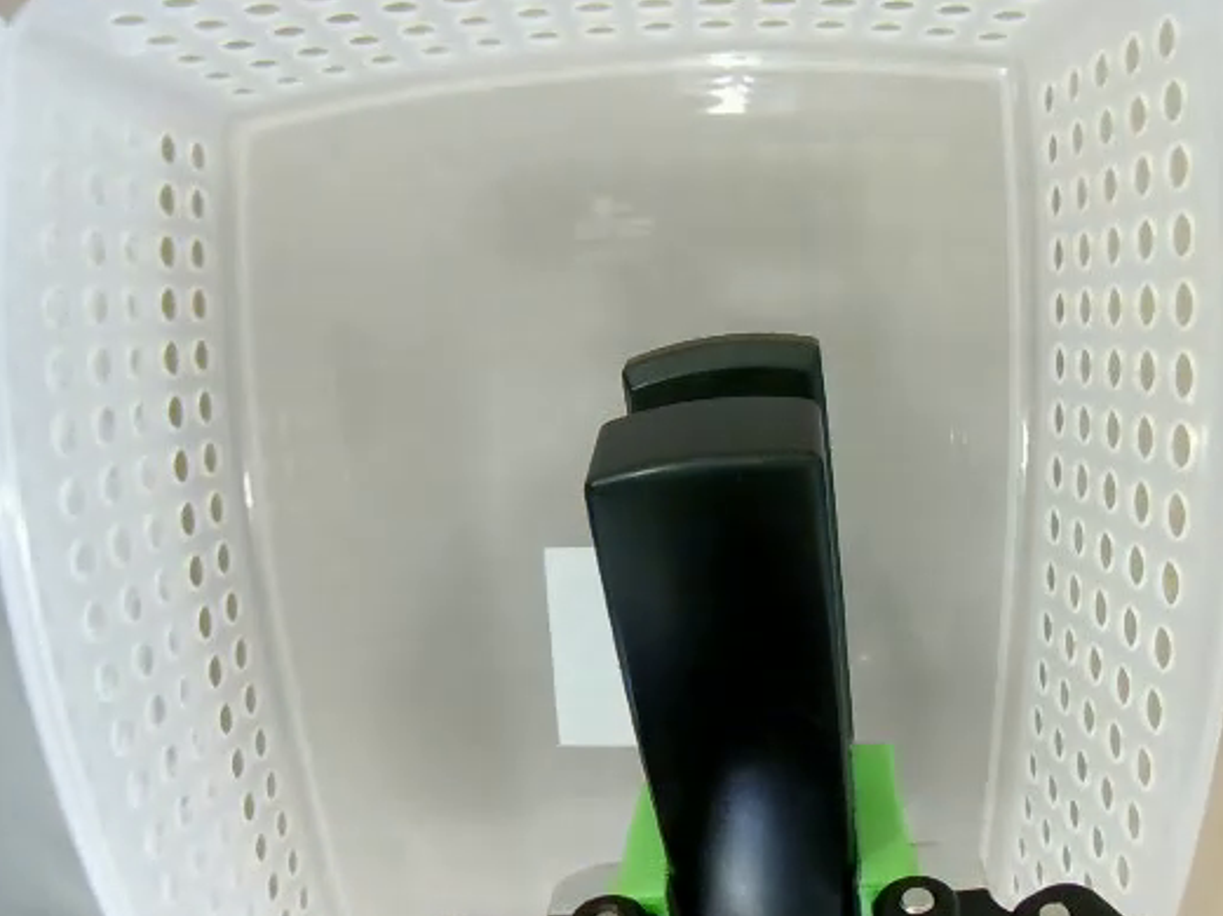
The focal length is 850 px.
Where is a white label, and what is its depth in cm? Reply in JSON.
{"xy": [585, 668], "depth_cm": 20.1}
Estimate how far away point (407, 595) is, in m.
0.196
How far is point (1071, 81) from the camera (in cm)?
14.4
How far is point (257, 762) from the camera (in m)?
0.191
